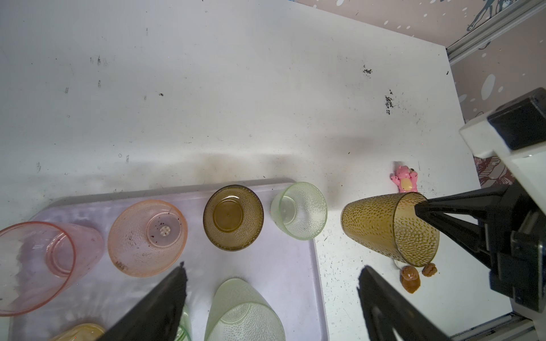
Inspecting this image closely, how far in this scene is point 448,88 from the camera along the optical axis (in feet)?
1.856

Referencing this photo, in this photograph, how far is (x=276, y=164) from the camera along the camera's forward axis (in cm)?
35.4

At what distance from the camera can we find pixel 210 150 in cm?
32.2

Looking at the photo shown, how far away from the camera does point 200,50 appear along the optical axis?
35.2 cm

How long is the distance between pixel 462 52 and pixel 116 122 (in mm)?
935

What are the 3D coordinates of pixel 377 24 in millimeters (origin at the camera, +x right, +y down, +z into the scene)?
(296, -371, 538)

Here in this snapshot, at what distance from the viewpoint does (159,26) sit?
1.105ft

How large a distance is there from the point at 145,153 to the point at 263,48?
11.40 inches

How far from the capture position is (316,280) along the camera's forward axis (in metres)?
0.327

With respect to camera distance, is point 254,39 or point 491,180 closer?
point 254,39

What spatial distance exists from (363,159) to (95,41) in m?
0.518

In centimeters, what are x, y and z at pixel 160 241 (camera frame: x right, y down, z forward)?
(-15.6, 9.9, 26.9)

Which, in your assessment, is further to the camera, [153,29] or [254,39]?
[254,39]

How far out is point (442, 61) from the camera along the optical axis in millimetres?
584

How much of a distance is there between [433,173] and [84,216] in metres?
0.677

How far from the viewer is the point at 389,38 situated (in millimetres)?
528

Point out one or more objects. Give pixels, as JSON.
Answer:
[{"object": "brown glass", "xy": [233, 217]}, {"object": "pale green glass", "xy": [298, 210]}]

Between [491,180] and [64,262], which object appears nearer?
[64,262]
